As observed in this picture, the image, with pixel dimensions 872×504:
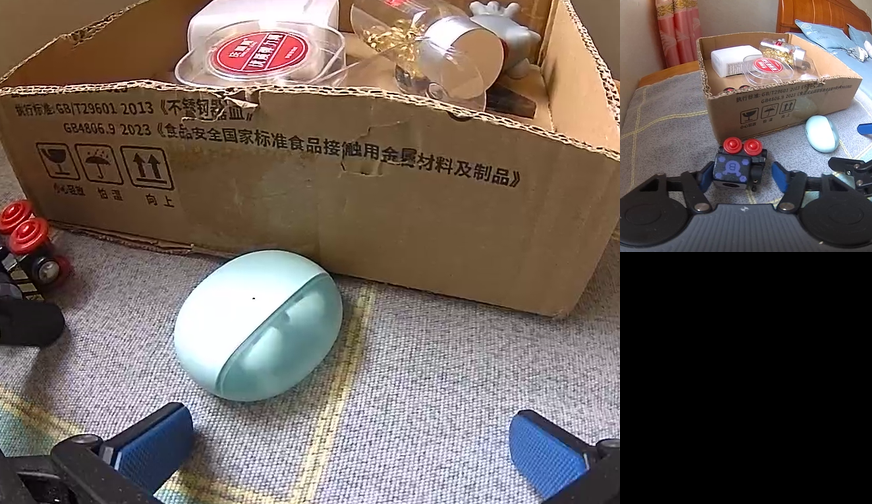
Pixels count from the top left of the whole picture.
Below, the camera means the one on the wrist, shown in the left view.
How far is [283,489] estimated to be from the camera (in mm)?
132

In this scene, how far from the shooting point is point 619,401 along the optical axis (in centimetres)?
14.4

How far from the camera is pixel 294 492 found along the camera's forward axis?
0.13m

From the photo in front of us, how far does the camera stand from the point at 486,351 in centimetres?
16.2

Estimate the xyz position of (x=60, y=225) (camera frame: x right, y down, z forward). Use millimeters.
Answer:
(-120, -15, 215)

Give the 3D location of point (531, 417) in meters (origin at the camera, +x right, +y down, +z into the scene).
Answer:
(0.059, 0.044, 0.117)

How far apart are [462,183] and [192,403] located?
110mm

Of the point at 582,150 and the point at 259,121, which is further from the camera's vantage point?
the point at 259,121

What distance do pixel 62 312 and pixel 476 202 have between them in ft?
0.53

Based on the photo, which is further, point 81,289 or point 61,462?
point 81,289

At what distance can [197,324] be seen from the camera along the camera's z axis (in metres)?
0.15

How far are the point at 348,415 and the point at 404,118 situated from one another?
0.09 meters

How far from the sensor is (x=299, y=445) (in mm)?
142

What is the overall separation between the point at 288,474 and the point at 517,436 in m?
0.07

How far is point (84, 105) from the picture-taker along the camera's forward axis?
0.16 m

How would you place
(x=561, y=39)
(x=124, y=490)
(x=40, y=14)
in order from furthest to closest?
(x=40, y=14), (x=561, y=39), (x=124, y=490)

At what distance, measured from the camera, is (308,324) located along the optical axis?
0.15 m

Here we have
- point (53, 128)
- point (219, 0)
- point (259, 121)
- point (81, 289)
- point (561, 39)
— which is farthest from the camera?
point (219, 0)

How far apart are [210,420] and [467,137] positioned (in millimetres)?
116

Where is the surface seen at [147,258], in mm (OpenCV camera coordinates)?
(-69, 2, 201)

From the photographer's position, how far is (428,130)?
13.0 cm

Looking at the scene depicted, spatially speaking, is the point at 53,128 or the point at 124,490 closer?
the point at 124,490

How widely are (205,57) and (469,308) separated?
16.3cm
